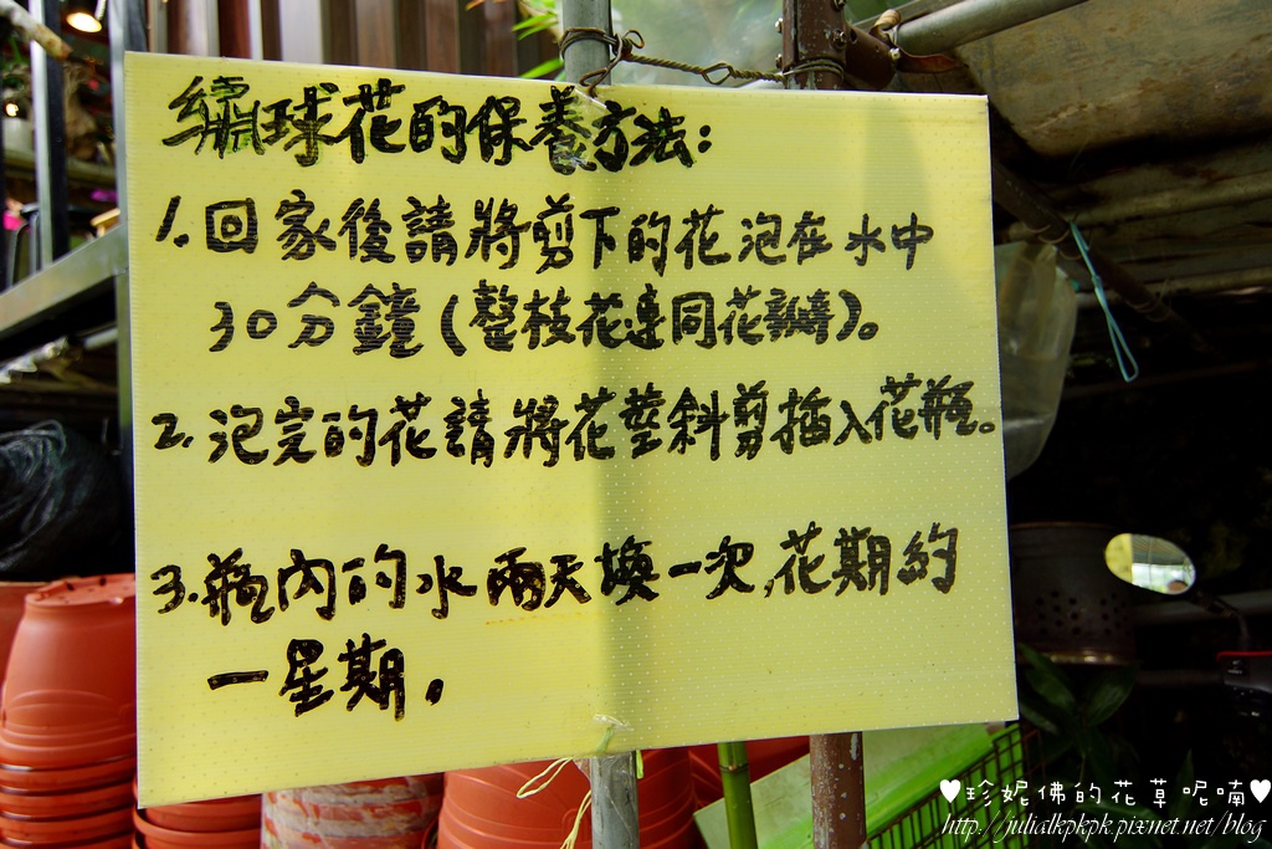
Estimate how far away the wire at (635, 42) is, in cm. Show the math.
Edges: (568, 81), (782, 81)
True span ≈ 17.7 cm
Span in pixels = 782 − 568 = 214 px
Focal length ≈ 850 px
Depth = focal length × true span ÷ span in pixels = 850 × 17.7 ÷ 214 = 70.3 cm
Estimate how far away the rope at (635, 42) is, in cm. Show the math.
Edges: (568, 80), (783, 80)
True span ≈ 17.8 cm
Span in pixels = 783 − 568 = 215 px
Depth = focal length × true span ÷ span in pixels = 850 × 17.8 ÷ 215 = 70.4 cm
